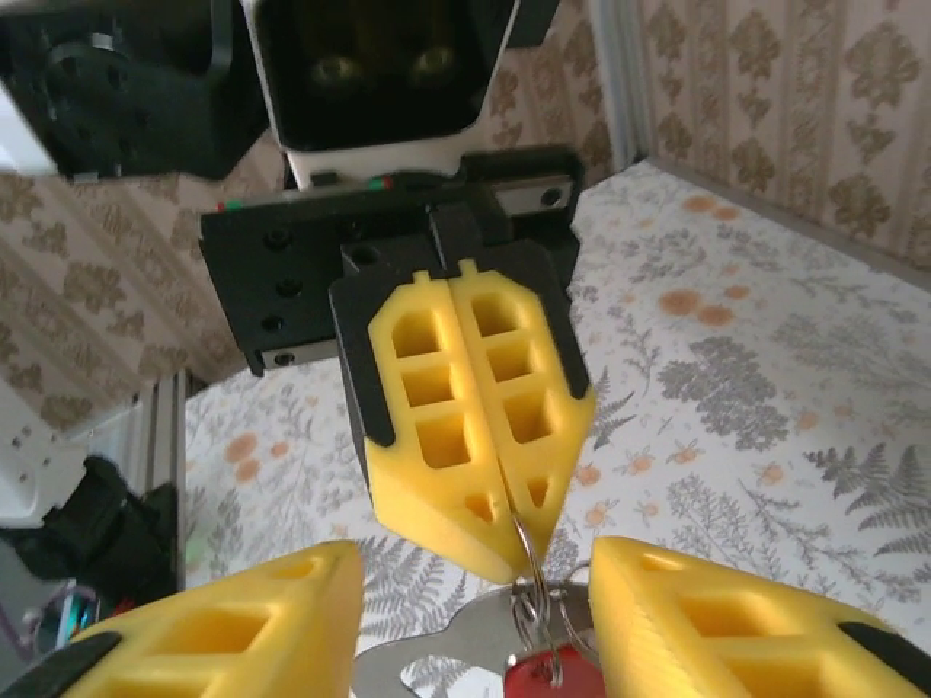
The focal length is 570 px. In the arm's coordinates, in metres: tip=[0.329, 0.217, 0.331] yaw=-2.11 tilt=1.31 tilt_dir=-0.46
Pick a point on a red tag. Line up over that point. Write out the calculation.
Red tag: at (525, 669)
Where the gripper would land: (528, 653)
Gap right in the image ≈ -0.005 m
Gap up in the image ≈ 0.004 m
Image right, in the arm's axes = (cos(yaw), sin(yaw)) = (cos(-2.11), sin(-2.11)) = (-0.513, -0.858)
Image up, in the arm's axes = (-sin(yaw), cos(yaw)) = (0.858, -0.513)
Move = gap right · image right + gap up · image up = -0.005 · (-0.513, -0.858) + 0.004 · (0.858, -0.513) = (0.006, 0.002) m
Goal = tip + move = (0.329, 0.217) + (0.006, 0.002) = (0.335, 0.219) m
Length of the move = √(0.006² + 0.002²) = 0.006 m
Already lined up (within 0.02 m)? 0.006 < 0.02, so yes
